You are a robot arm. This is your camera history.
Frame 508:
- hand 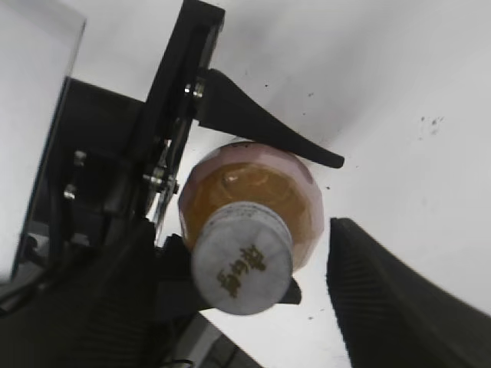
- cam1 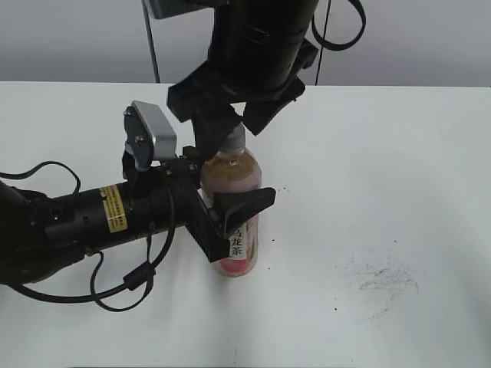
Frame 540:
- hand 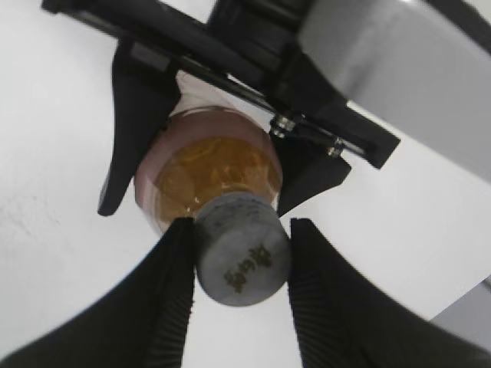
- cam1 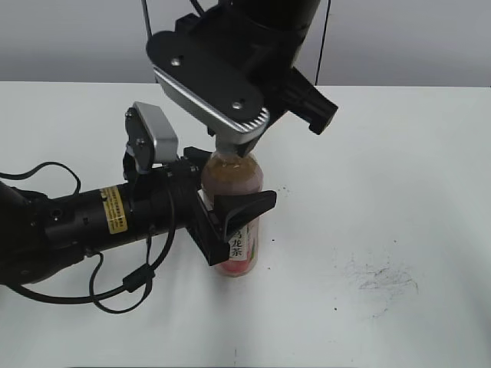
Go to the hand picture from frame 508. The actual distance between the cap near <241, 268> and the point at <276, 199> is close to 44 mm.
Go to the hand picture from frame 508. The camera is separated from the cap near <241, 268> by 103 mm.
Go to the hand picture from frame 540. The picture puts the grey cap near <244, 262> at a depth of 103 mm.
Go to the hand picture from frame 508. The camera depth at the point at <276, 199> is 142 mm.
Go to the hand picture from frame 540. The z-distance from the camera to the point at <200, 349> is 400 mm.
